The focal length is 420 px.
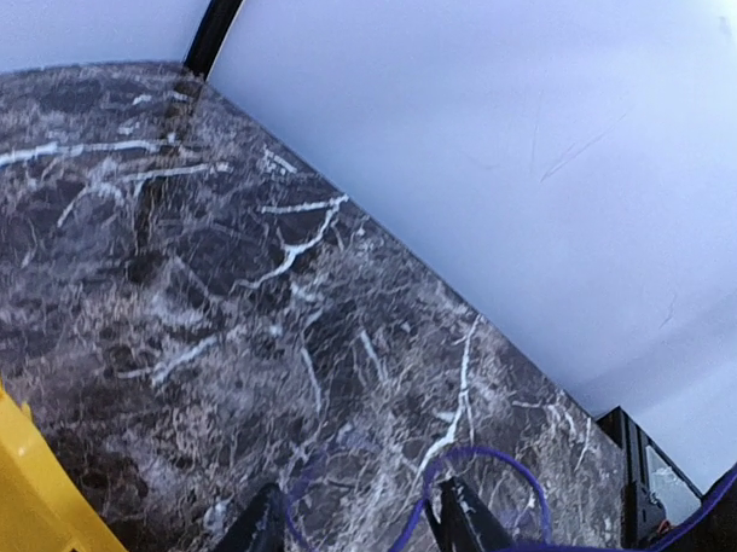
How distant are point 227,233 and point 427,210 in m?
0.249

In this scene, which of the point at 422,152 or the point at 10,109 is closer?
the point at 10,109

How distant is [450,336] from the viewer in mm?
340

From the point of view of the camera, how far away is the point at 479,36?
364 millimetres

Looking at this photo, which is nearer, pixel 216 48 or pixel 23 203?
pixel 23 203

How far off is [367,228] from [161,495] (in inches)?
11.55

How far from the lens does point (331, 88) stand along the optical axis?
45.2 centimetres

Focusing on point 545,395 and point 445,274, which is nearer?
point 545,395

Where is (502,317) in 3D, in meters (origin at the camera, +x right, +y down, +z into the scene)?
(0.155, 0.047, 0.463)

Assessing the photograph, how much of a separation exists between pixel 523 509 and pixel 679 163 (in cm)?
34.7

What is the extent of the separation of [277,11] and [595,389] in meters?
0.611

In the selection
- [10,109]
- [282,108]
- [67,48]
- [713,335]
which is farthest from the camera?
[282,108]

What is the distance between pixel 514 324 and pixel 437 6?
1.186 feet

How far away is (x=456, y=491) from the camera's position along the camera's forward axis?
8.1 cm

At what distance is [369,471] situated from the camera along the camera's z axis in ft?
0.680

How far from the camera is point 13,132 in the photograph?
0.706 feet

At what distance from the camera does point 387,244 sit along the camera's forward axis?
1.267 feet

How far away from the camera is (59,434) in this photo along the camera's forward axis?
132 millimetres

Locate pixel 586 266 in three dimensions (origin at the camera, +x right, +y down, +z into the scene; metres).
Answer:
(0.233, -0.011, 0.402)

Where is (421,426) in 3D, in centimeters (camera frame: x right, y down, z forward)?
(3.4, 9.6, 25.1)

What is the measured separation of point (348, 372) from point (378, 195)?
0.274 metres

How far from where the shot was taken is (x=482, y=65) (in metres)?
0.375

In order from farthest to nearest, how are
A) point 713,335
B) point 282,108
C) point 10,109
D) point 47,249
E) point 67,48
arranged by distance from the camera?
point 282,108
point 713,335
point 67,48
point 10,109
point 47,249
